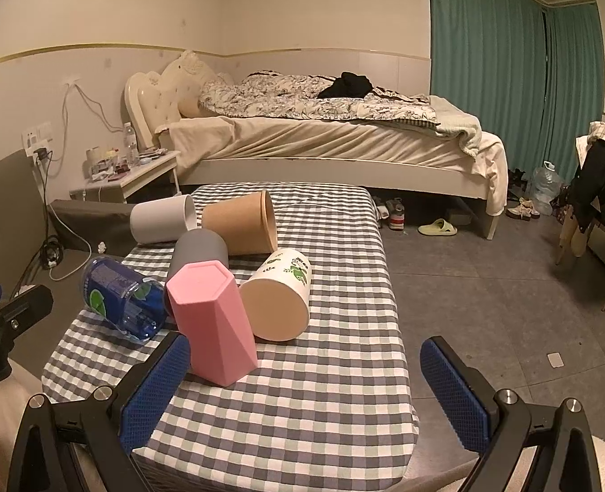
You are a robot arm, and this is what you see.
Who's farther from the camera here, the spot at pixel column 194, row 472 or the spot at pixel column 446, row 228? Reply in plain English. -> The spot at pixel column 446, row 228, by depth.
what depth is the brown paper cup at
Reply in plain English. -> It's roughly 33.0cm from the lens.
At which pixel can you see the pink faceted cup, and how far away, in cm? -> column 213, row 318, 17.9cm
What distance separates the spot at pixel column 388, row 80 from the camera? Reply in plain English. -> Its depth is about 225.6cm.
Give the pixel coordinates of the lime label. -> column 123, row 295
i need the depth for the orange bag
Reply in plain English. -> There isn't an orange bag in this view.
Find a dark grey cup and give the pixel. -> column 199, row 252
